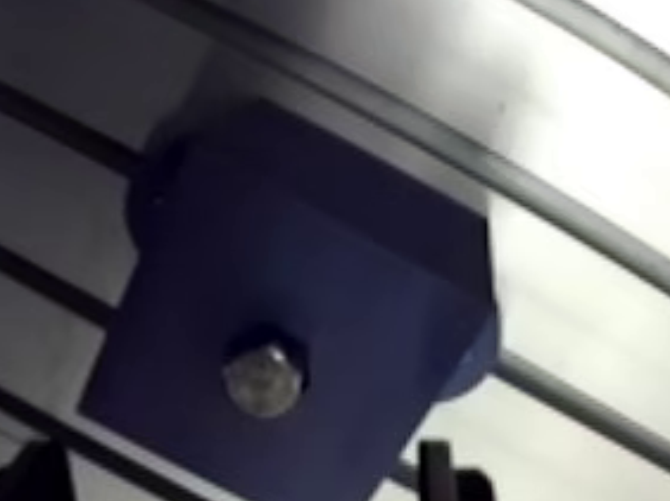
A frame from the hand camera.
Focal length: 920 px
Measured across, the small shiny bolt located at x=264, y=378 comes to 0.017 m.
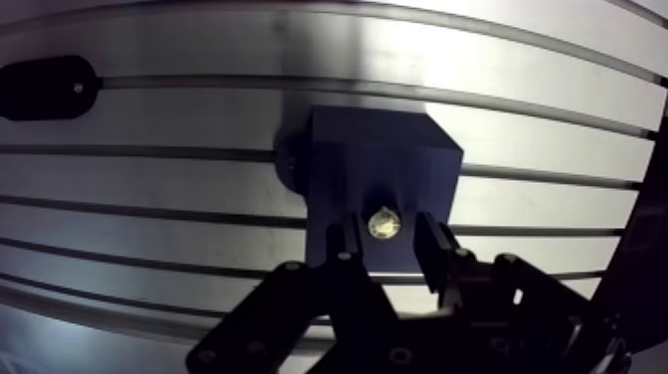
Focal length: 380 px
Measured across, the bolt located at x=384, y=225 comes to 0.016 m.
